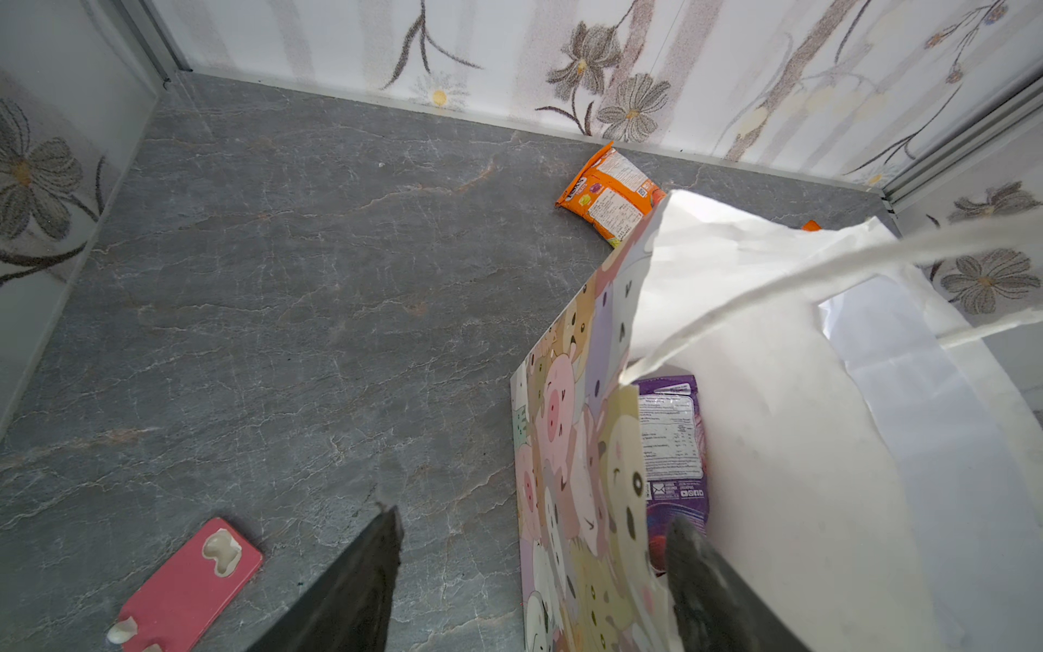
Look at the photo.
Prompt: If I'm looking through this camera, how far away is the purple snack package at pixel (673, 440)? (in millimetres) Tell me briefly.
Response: 289 mm from the camera.

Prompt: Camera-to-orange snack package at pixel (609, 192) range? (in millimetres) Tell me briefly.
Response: Roughly 468 mm.

